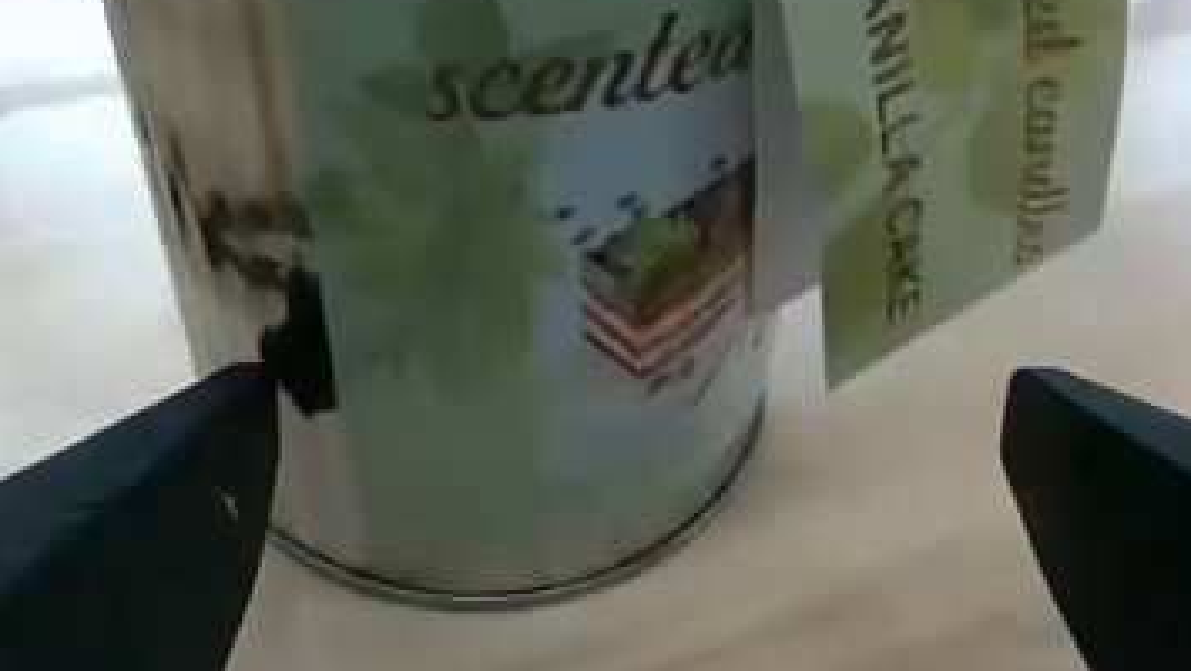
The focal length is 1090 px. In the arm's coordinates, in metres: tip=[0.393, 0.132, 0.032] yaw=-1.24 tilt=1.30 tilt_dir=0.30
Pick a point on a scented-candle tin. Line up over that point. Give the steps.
Scented-candle tin: at (437, 132)
Going straight down, the gripper lands at: (594, 638)
Error right in the image: about -0.022 m
Error up in the image: about 0.003 m
Image right, in the arm's axes = (cos(yaw), sin(yaw)) = (cos(-1.24), sin(-1.24)) = (0.325, -0.946)
Image up, in the arm's axes = (-sin(yaw), cos(yaw)) = (0.946, 0.325)
Move = error right * image right + error up * image up = -0.022 * (0.325, -0.946) + 0.003 * (0.946, 0.325) = (-0.004, 0.022) m
New position = tip + move = (0.393, 0.132) + (-0.004, 0.022) = (0.389, 0.154) m
Length of the move = sqrt((-0.004)^2 + 0.022^2) = 0.022 m
Lined up to begin with (within 0.02 m)? 0.022 >= 0.02, so no
